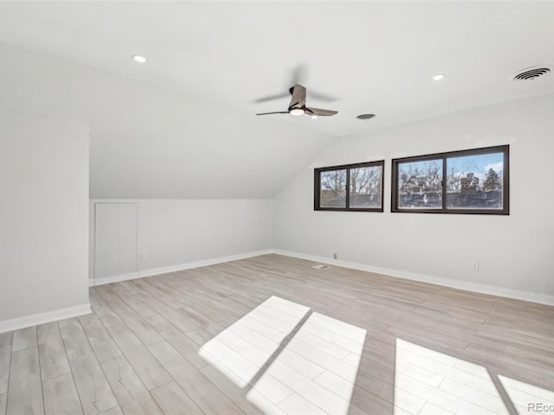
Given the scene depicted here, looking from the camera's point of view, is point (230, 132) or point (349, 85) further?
point (230, 132)

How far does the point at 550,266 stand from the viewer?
3.35 m

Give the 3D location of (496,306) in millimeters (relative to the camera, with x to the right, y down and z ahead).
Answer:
(2603, 1173, 3313)

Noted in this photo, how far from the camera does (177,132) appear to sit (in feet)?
12.6

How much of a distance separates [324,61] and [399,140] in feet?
8.53

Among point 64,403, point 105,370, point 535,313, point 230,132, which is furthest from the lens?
point 230,132

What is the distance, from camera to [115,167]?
12.9 feet

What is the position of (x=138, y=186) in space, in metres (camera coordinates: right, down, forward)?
(-2.20, -0.33, 4.45)

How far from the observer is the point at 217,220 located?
5801 millimetres

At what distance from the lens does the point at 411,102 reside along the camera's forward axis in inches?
144

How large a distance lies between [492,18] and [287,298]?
335cm

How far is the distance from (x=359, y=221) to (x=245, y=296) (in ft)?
8.53

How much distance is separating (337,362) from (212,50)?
281 centimetres

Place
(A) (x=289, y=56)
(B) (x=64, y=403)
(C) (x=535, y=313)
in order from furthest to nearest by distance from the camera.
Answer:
(C) (x=535, y=313)
(A) (x=289, y=56)
(B) (x=64, y=403)

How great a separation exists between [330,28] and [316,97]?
1370 mm

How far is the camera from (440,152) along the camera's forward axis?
13.9 ft

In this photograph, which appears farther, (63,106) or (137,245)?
(137,245)

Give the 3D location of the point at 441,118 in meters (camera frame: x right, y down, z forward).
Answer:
(2.45, -1.33, 4.18)

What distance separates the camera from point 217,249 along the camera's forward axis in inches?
228

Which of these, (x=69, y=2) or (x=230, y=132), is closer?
(x=69, y=2)

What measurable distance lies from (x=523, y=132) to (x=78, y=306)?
571cm

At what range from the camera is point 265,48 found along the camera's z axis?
7.89 feet

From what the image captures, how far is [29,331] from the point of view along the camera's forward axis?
2733mm
